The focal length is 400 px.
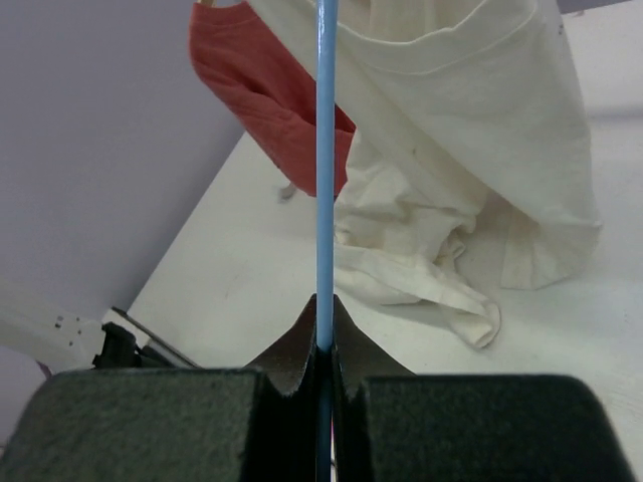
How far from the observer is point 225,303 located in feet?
2.162

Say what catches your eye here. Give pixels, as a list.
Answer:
- shirt [472, 151]

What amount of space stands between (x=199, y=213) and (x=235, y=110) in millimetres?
458

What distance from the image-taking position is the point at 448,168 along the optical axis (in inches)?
14.23

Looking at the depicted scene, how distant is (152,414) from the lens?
0.105 feet

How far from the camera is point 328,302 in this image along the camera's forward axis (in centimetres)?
10.7

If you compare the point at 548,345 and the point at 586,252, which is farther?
the point at 548,345

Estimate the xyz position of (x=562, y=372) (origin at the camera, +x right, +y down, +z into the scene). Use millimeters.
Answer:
(213, 115, 359)

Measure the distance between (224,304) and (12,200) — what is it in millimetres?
419

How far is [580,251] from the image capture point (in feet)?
1.146

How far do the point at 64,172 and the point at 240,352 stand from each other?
493mm

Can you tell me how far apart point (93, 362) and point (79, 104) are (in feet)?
1.625

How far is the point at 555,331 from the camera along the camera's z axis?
0.379m

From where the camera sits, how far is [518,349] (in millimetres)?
387

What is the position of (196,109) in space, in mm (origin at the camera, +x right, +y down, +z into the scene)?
(-303, -313, 895)

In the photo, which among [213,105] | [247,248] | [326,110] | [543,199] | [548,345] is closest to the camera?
[326,110]

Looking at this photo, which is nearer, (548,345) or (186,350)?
(548,345)

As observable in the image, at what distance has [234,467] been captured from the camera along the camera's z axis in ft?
0.097
